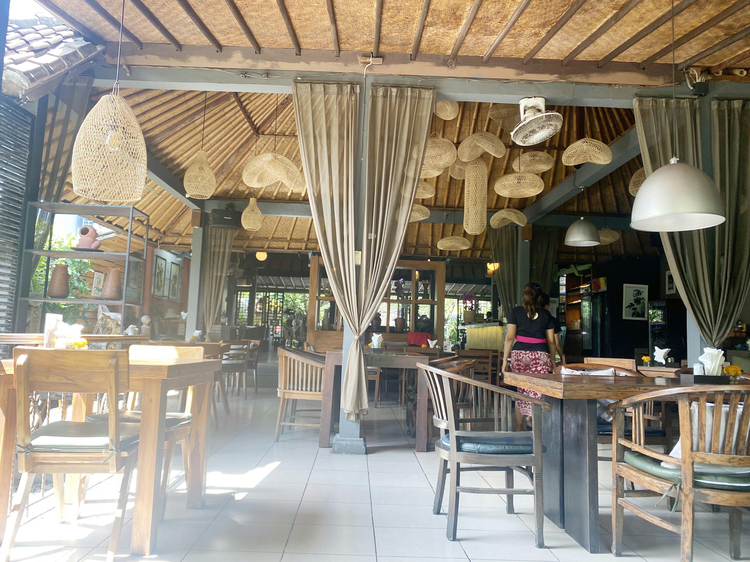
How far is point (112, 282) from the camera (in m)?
4.996
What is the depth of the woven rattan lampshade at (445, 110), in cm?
558.6
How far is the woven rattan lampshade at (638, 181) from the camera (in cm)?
660.2
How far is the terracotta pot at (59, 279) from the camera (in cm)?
486.3
